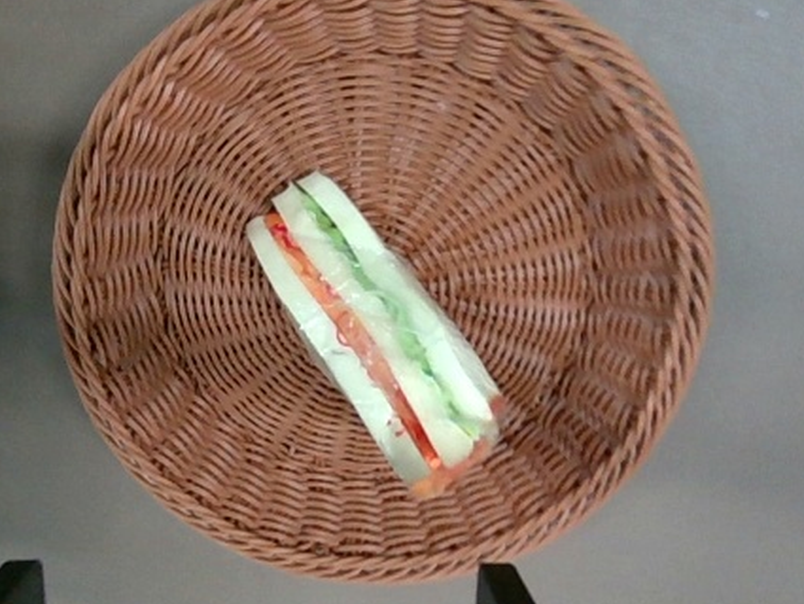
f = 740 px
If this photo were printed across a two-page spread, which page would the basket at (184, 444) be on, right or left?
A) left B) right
A) left
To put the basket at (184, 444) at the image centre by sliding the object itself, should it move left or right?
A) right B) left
A) right
